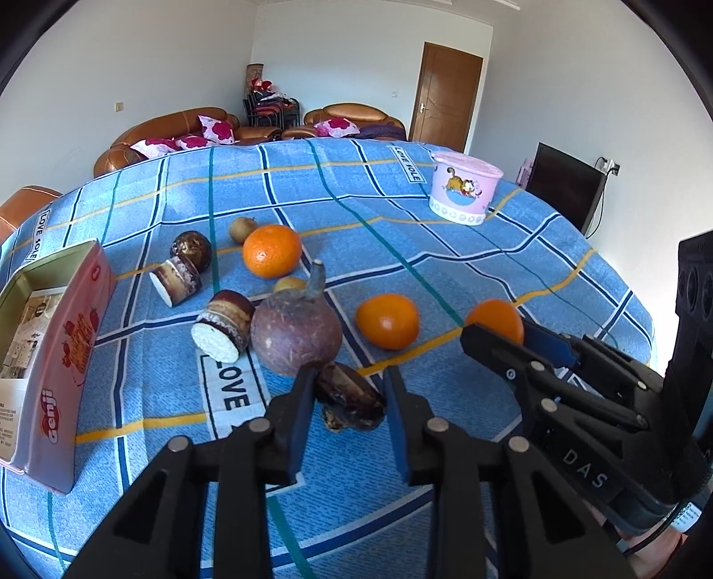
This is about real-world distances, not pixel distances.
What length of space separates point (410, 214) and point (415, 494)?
0.306 meters

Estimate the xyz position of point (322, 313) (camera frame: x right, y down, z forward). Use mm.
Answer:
(-12, 4, 127)

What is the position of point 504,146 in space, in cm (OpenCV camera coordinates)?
(197.0, -200.9, 260.5)

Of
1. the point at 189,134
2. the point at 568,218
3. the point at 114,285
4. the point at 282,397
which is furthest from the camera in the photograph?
the point at 189,134

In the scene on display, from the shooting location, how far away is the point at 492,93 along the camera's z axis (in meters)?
2.527

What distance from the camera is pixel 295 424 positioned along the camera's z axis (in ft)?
0.267

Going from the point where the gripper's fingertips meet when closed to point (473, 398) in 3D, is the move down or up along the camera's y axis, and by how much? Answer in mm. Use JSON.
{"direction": "down", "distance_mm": 22}

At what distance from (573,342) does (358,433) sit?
0.435 ft

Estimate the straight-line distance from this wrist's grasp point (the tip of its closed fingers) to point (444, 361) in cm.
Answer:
7.0

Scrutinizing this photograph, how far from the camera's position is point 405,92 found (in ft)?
9.889

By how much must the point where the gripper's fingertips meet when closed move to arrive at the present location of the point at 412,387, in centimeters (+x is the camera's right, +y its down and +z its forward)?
(3.7, 1.3, 1.9)

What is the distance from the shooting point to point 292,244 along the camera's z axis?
203 mm

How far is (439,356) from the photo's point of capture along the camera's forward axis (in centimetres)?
16.7

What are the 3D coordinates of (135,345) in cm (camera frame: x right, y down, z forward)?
(-14.4, 2.8, 14.1)

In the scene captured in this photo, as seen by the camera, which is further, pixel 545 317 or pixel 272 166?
pixel 272 166

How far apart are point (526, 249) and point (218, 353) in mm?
366

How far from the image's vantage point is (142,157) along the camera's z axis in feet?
4.836

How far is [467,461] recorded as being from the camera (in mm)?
60

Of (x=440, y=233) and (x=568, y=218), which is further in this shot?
(x=568, y=218)

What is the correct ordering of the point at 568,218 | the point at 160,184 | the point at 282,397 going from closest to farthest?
the point at 282,397 → the point at 160,184 → the point at 568,218

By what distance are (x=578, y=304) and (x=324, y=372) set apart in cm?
28.8

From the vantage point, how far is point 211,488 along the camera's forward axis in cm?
9.3

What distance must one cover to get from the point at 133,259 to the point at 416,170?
1.405ft

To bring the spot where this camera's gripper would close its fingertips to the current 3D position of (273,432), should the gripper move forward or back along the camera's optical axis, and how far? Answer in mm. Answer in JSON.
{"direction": "back", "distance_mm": 55}

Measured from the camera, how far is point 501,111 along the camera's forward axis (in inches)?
97.53

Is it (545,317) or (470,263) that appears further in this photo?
(470,263)

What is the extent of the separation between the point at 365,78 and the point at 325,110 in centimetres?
84.1
